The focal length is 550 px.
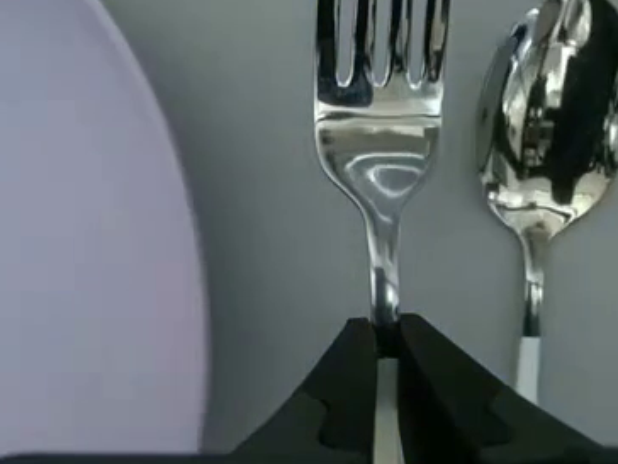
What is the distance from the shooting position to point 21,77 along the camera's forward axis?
16.6cm

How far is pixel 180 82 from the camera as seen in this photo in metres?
0.162

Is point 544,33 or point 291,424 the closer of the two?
point 291,424

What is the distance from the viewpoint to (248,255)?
157 mm

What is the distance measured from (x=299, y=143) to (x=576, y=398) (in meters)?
0.100

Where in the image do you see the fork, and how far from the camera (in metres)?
[379,141], 0.111 metres

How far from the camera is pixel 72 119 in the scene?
0.533 feet

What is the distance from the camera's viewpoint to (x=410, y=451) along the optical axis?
0.080 m

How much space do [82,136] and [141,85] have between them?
2.3 centimetres

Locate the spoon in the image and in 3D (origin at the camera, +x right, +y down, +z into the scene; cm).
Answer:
[557,92], at (5.7, -3.2, 12.6)

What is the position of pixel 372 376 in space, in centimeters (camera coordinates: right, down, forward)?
(0.9, 2.1, 7.8)

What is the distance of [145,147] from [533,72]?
0.104 m

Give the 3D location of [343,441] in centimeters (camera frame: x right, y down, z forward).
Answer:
(0.4, 2.3, 5.9)

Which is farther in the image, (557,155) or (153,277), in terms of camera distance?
(153,277)

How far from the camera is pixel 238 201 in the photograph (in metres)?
0.158

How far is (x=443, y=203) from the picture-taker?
0.479ft

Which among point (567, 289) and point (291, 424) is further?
point (567, 289)

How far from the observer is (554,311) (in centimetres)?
14.0

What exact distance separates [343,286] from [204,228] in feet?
0.144
